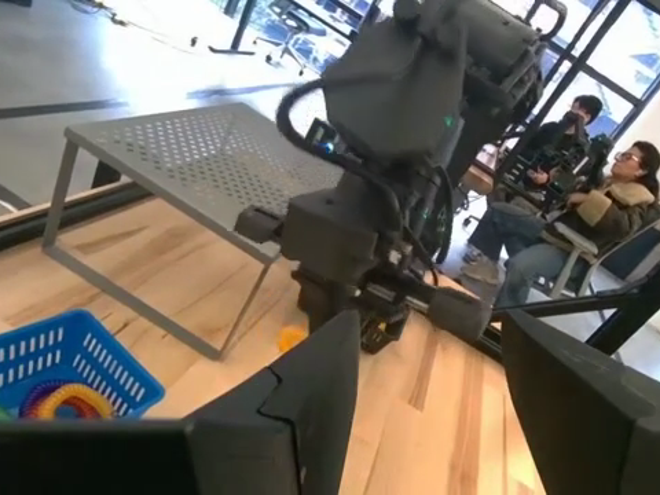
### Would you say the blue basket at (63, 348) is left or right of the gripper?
left

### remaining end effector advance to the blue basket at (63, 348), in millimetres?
234

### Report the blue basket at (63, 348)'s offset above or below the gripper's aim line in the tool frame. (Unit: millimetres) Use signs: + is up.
-155

